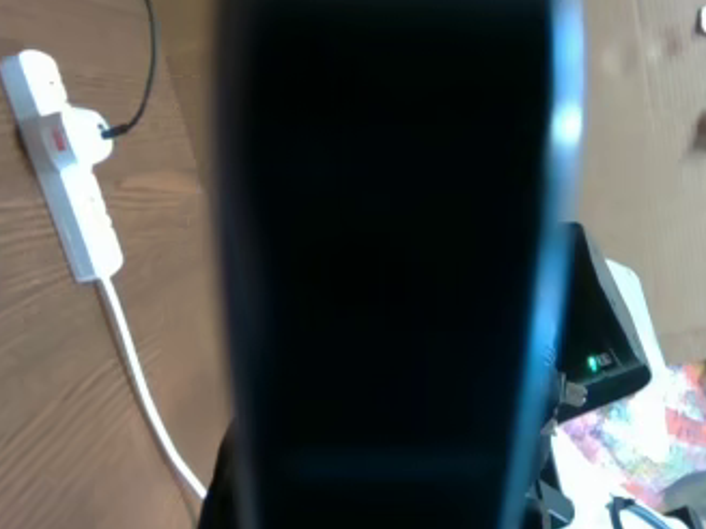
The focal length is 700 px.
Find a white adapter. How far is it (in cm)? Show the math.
Position in the image: (59, 125)
Edge pixels: (33, 50), (115, 269)
Apparent span = √((115 − 33)² + (269 − 50)²) = 234 px
True span ≈ 20.6 cm
Depth = focal length × true span ÷ apparent span = 700 × 20.6 ÷ 234 = 61.6 cm
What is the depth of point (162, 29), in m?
0.98
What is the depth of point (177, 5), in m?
0.97
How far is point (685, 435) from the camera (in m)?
1.07
